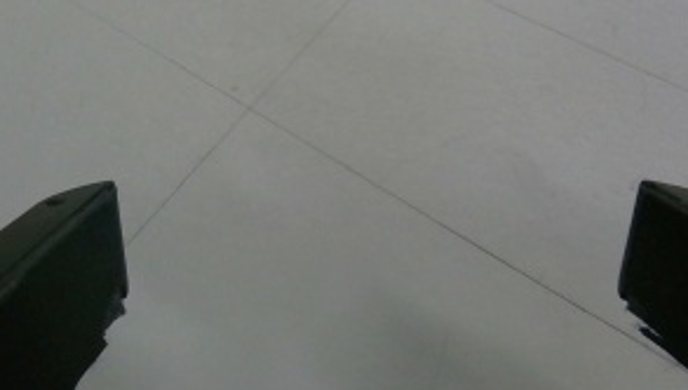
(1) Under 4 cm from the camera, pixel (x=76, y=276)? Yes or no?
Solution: No
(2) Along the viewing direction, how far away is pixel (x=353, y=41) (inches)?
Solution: About 7.6 in
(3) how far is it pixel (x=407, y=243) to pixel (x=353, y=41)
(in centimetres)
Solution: About 8.3 cm
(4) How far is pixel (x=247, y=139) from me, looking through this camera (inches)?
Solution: About 6.9 in
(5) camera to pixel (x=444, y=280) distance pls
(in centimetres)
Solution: About 15.7 cm
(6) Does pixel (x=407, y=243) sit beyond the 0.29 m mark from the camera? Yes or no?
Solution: No
